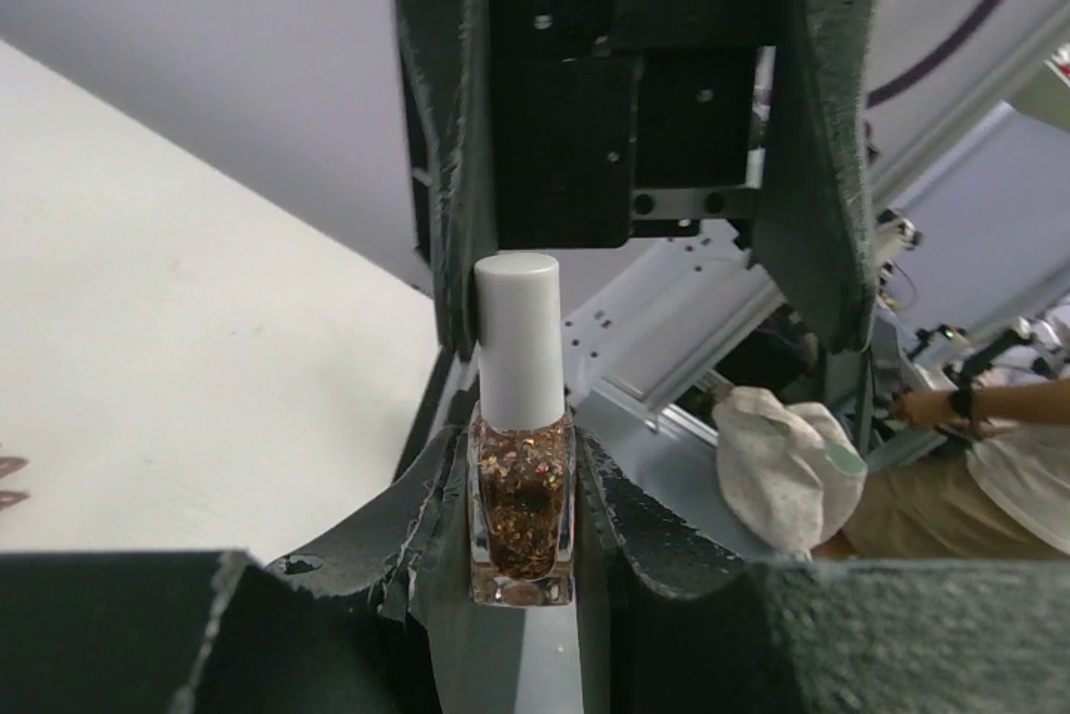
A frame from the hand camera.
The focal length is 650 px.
### Relative to the photo, should the white cap located at x=516, y=275 be pushed down or up so it arrives at the small polish bottle?
Down.

### is the small polish bottle less than 2 in across
Answer yes or no.
Yes.

